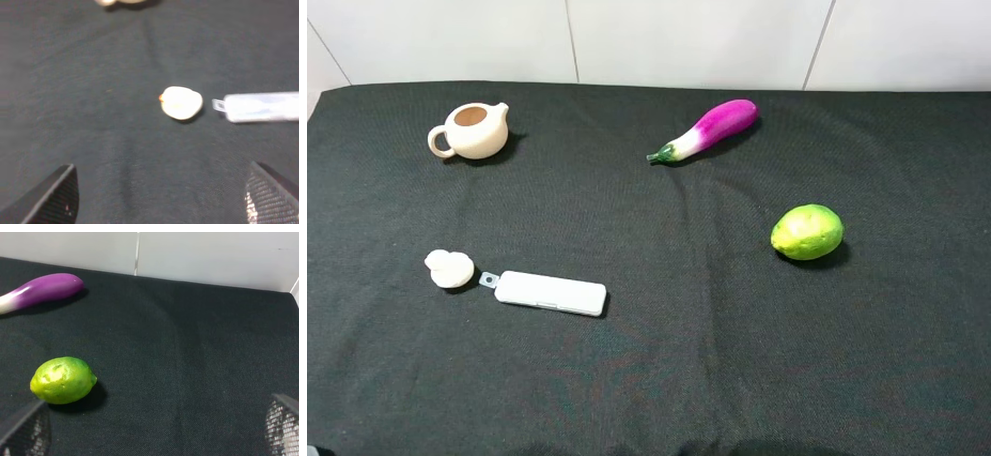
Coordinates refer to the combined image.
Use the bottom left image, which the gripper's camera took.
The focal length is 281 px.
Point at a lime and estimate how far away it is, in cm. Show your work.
Position in the image: (62, 380)
Endpoints: (38, 396), (88, 364)
Size in pixels = √((88 - 38)² + (396 - 364)²) = 59 px
Actual size ≈ 7.1 cm
Depth = focal length × actual size / size in pixels = 281 × 7.1 / 59 = 33.8 cm
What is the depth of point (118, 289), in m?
0.567
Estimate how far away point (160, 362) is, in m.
0.436
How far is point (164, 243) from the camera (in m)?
0.553
